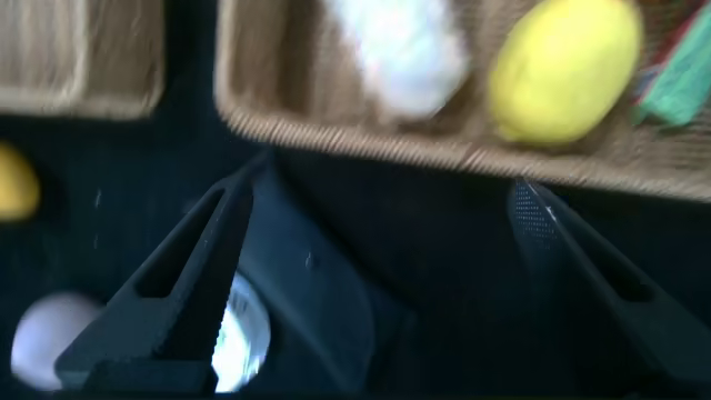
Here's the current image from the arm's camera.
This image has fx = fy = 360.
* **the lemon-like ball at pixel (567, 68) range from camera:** 166 mm
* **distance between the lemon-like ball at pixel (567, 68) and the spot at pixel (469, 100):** 67 mm
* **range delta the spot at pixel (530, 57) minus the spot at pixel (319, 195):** -90 mm
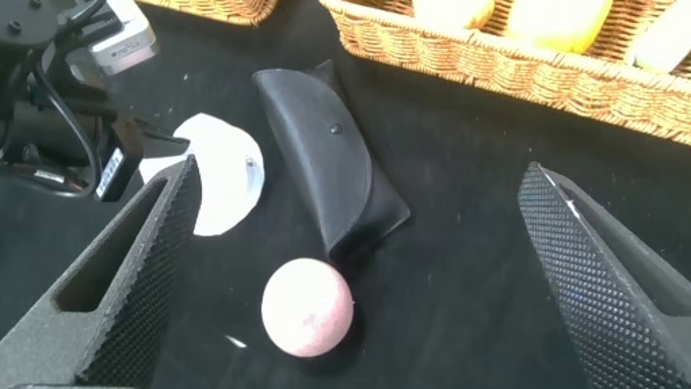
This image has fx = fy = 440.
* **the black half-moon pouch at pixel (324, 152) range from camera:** 340 mm
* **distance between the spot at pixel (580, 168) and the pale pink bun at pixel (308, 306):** 215 mm
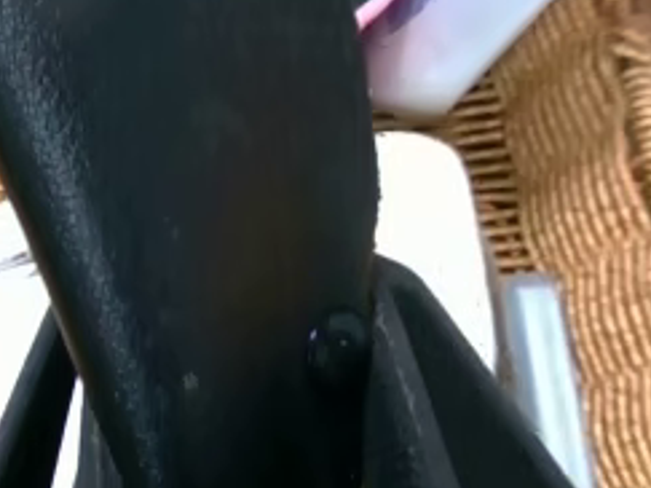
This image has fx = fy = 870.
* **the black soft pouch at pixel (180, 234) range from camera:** 79 mm
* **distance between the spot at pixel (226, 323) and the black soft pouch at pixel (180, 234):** 12 mm
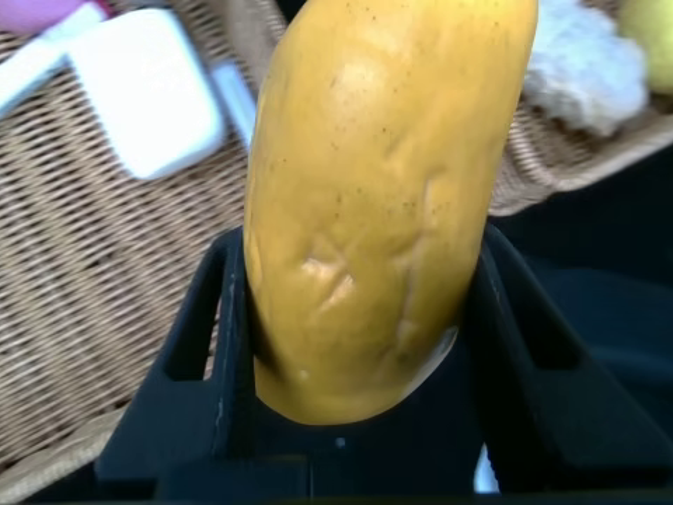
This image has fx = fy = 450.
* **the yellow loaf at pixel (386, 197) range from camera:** 79 mm
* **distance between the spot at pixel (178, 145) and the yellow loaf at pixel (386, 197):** 183 mm
